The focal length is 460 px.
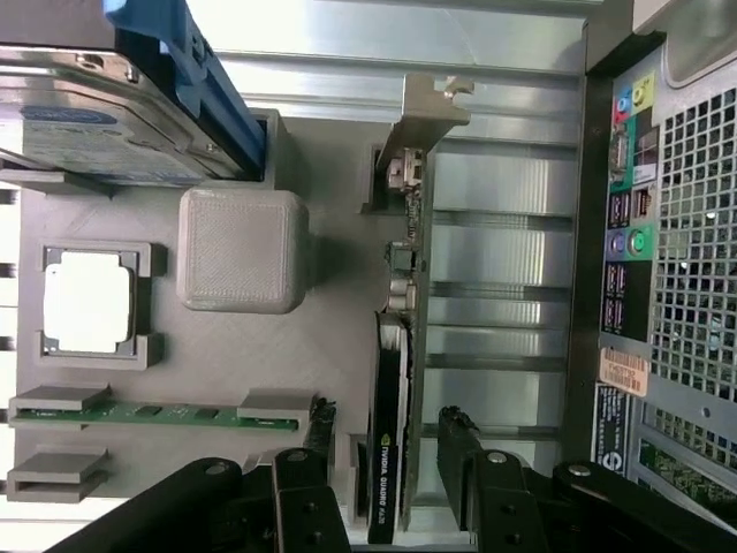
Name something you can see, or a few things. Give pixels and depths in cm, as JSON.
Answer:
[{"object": "grey block", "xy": [243, 247], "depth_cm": 10.2}, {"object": "gpu", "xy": [405, 289], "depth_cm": 17.6}]

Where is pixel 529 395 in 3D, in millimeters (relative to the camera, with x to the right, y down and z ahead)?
(91, 64, 255)

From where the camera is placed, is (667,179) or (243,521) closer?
(243,521)

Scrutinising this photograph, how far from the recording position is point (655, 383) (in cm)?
19.3

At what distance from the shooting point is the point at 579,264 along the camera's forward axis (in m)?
0.24

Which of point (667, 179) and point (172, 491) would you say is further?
point (667, 179)

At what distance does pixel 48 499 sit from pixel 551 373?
0.27 m

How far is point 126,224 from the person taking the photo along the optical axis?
0.781ft

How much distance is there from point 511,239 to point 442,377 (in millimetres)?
86

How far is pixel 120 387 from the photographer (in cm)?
24.2

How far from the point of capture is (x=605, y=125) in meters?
0.23

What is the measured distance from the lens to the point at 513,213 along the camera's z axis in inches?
9.90

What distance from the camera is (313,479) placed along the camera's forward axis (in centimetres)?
9.3

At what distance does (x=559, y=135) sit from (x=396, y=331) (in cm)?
15.9

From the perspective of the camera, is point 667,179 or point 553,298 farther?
point 553,298

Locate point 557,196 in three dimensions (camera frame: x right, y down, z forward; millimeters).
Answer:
(106, -48, 251)

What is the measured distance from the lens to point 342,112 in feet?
0.81

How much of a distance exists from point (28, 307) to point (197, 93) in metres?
0.19
